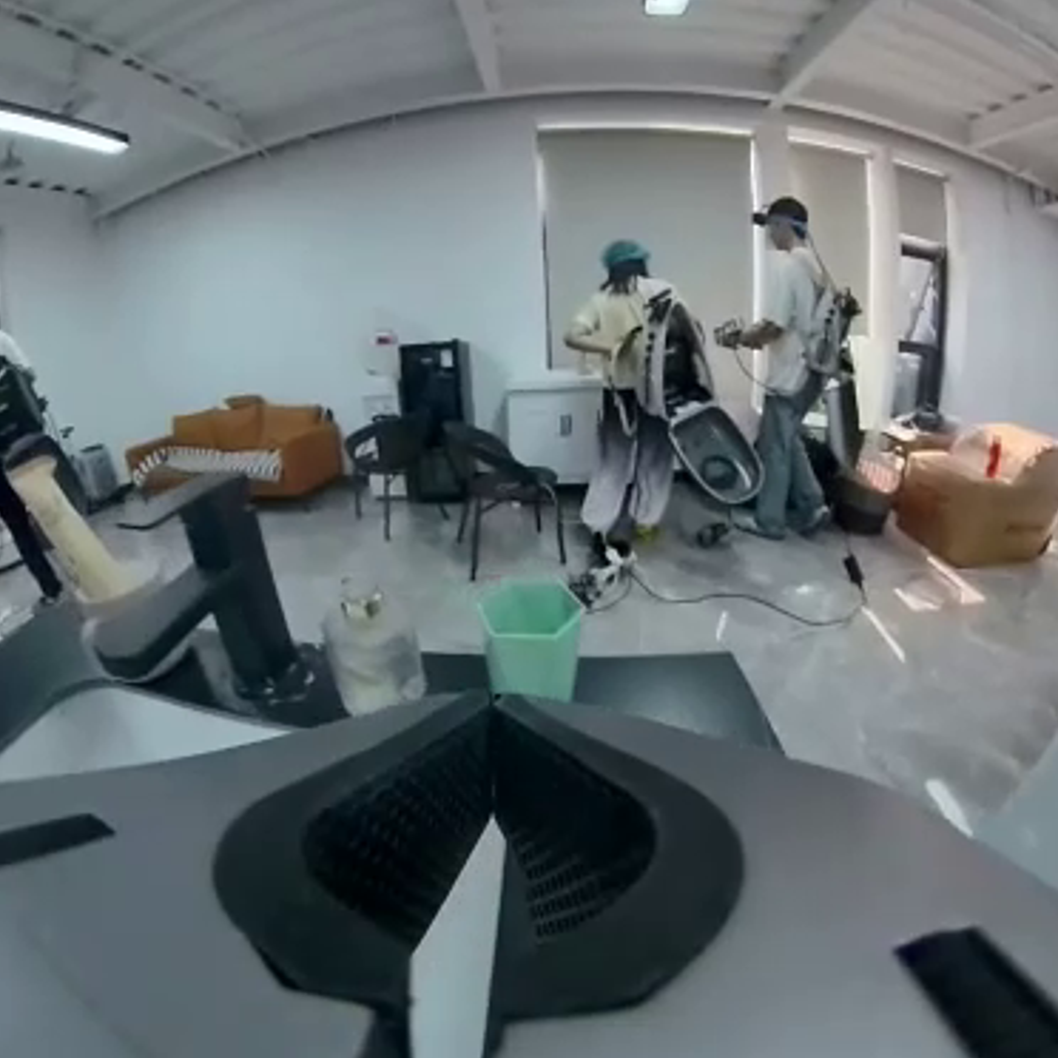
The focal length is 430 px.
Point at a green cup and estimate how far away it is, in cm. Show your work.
Position in the image: (527, 638)
Opposite edges: (484, 639), (578, 639)
Apparent size = 578 − 484 = 94 px
Actual size ≈ 6.1 cm
Depth = focal length × actual size / apparent size = 430 × 6.1 / 94 = 27.9 cm
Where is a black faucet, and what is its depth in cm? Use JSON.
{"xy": [246, 578], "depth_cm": 29.9}
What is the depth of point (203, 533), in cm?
27.5
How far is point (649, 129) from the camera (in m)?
2.365
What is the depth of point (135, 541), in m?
2.337
